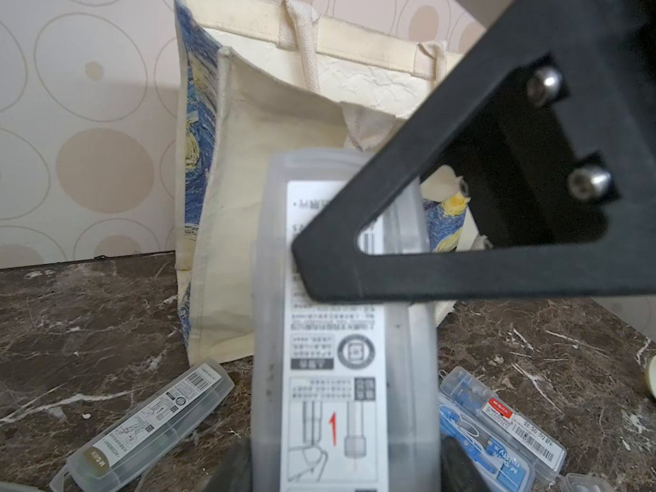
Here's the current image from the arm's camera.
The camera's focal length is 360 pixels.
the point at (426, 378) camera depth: 3.2 inches.
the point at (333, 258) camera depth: 3.1 inches.
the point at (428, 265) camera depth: 2.9 inches.
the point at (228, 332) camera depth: 13.6 inches.
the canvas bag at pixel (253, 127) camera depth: 8.8 inches.
